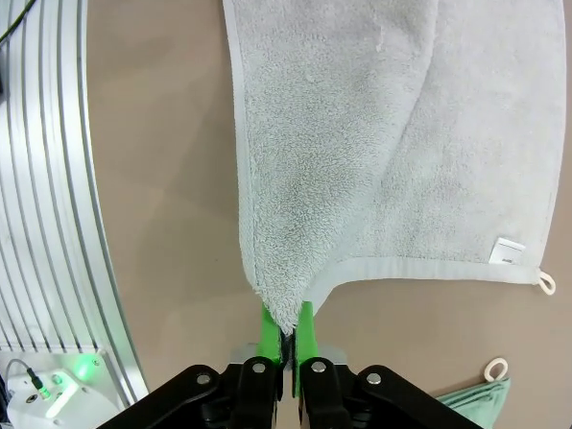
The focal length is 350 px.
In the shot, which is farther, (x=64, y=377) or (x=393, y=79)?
(x=64, y=377)

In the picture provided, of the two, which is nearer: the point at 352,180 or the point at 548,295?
the point at 352,180

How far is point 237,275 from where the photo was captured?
0.26m

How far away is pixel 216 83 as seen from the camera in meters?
0.23

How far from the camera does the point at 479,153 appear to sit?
0.22 metres

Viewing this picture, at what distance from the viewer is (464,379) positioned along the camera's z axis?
29.8 centimetres

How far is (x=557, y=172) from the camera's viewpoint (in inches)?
9.84

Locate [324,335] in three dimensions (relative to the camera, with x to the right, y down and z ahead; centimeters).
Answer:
(3.2, 9.9, 27.2)

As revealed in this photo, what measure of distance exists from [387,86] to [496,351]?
28.7 cm

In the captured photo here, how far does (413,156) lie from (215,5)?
175mm

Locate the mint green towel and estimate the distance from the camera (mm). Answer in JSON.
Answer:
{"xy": [495, 369], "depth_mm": 300}

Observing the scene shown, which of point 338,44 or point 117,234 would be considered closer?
point 338,44

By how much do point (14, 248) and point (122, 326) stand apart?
190 millimetres

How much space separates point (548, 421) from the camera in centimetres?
34.4

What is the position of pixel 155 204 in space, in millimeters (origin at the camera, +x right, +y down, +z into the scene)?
(-94, -7, 241)

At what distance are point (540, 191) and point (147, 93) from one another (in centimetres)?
32.1

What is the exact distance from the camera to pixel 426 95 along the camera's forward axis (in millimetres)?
211

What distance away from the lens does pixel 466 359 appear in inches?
11.50
